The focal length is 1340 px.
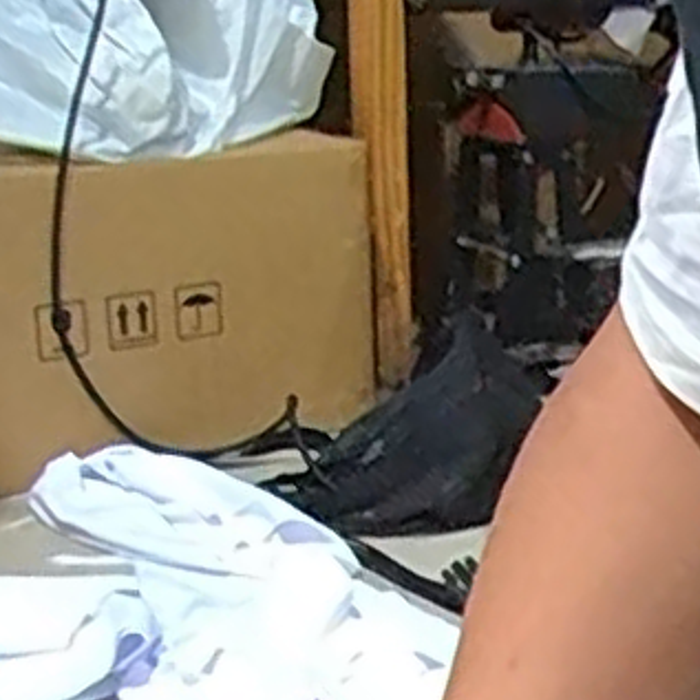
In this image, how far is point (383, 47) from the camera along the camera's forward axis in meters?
1.154

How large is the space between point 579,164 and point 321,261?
0.971ft

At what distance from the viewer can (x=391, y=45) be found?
1.163m

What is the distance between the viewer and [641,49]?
4.089 feet

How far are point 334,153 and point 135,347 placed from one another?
0.241 m

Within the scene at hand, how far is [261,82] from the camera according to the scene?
44.00 inches

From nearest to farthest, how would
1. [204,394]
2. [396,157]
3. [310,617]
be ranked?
[310,617]
[204,394]
[396,157]

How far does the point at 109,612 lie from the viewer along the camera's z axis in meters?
0.778

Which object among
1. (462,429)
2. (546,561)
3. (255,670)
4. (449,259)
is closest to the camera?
(546,561)

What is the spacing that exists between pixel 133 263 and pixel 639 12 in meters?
0.547

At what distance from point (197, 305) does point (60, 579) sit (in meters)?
0.286

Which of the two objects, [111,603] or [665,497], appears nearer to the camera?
[665,497]

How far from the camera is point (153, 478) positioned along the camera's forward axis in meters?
0.963

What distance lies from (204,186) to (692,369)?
707mm

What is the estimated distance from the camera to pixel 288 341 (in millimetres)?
1094

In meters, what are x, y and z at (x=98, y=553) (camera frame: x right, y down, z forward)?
(-0.163, 0.132, 0.874)

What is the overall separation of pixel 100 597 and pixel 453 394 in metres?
0.285

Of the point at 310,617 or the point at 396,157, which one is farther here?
the point at 396,157

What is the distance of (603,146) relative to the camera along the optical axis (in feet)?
4.121

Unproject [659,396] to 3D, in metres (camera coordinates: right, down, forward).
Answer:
(0.091, 0.014, 0.393)

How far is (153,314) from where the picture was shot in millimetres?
1025

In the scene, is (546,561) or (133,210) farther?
(133,210)

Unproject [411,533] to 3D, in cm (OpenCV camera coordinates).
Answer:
(4.2, 12.3, 90.6)
